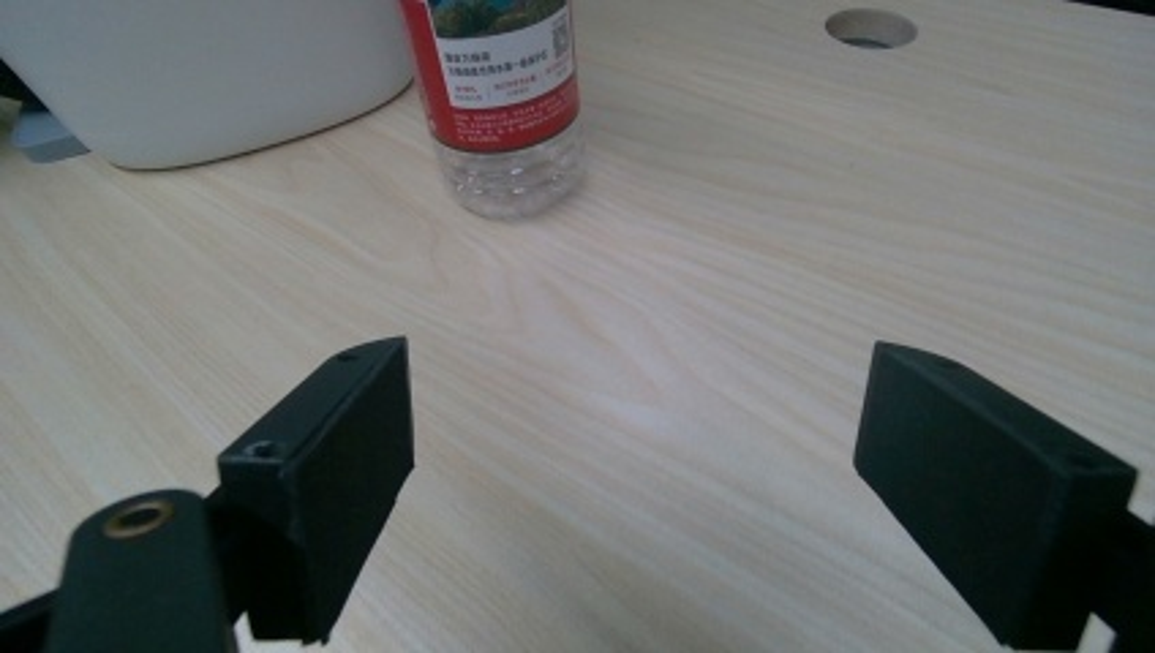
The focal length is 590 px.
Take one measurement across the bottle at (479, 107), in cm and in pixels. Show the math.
Physical span ≈ 5.8 cm
Edge pixels: (425, 112), (579, 98)
Span in pixels = √((579 - 425)² + (112 - 98)²) = 155 px
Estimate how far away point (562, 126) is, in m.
0.227
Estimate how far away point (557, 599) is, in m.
0.161
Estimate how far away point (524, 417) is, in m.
0.195
